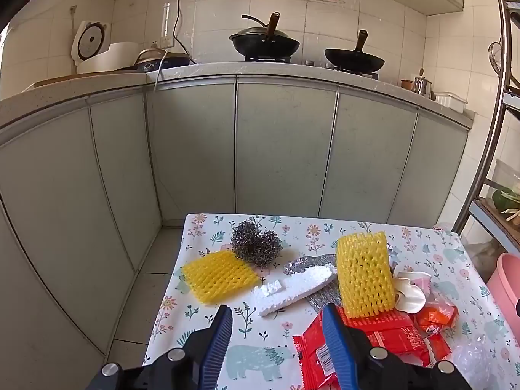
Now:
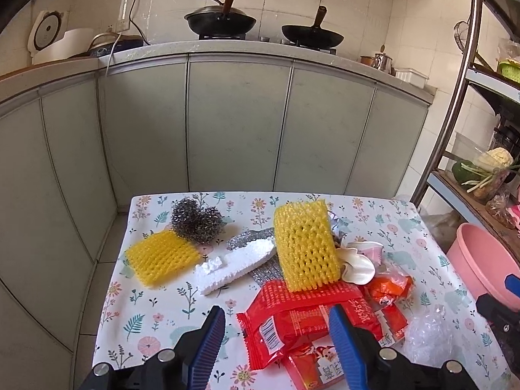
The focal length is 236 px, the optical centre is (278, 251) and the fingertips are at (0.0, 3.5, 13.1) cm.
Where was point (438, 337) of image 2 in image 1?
[478, 365]
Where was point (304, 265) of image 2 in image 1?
[364, 293]
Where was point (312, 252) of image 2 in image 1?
[372, 281]
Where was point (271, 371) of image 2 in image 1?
out of view
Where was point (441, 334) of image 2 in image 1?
[481, 362]
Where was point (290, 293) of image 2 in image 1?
[347, 319]
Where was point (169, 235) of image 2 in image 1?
[227, 255]
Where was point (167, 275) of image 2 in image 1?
[225, 294]
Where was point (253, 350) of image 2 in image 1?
[307, 371]
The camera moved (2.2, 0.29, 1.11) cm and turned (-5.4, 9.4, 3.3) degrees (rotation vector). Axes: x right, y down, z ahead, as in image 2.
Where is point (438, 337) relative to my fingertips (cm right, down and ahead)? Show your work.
Match in image 1: (478, 365)
Lens distortion: too large to triangulate
Depth ≈ 16.8 cm
Right of the camera ≈ 14.6 cm
Down from the camera ≈ 7.9 cm
From the fingertips = (right, down, depth) − fingertips = (14.6, 7.9, 16.8) − (0.0, 3.5, 13.1) = (14.6, 4.4, 3.7) cm
Between the fingers? no
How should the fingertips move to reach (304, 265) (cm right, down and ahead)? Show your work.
Match in image 1: (364, 293)
Lens distortion: too large to triangulate
Depth ≈ 20.0 cm
Right of the camera = (x − centre x) × depth ÷ focal length = (304 − 278) × 20.0 ÷ 236 = 2.2 cm
Down from the camera = (y − centre y) × depth ÷ focal length = (265 − 251) × 20.0 ÷ 236 = 1.2 cm
From the fingertips = (right, down, depth) − fingertips = (2.2, 1.2, 20.0) − (0.0, 3.5, 13.1) = (2.2, -2.3, 6.9) cm
Between the fingers? no
